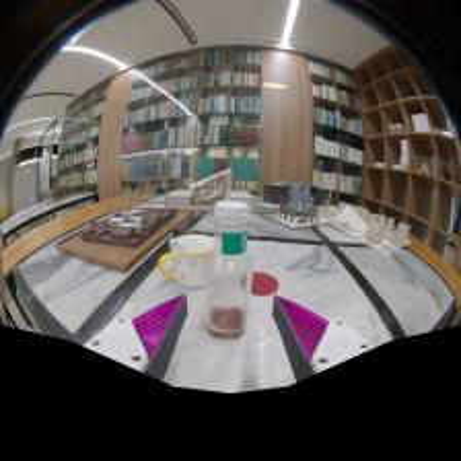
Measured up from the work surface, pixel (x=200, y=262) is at 3 inches.
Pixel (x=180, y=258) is 3 inches above the work surface.
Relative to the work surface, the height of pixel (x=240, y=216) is 8 inches.
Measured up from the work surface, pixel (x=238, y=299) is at 3 inches.
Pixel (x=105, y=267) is 0 inches above the work surface.
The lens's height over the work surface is 10 inches.
